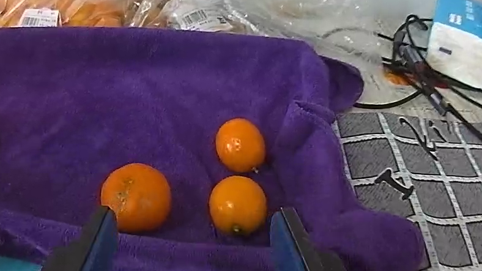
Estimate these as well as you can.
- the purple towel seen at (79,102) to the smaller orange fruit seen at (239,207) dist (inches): 6.7
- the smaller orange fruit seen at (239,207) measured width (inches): 1.3
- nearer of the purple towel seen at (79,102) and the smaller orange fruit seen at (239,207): smaller orange fruit
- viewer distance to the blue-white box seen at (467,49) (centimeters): 31.2
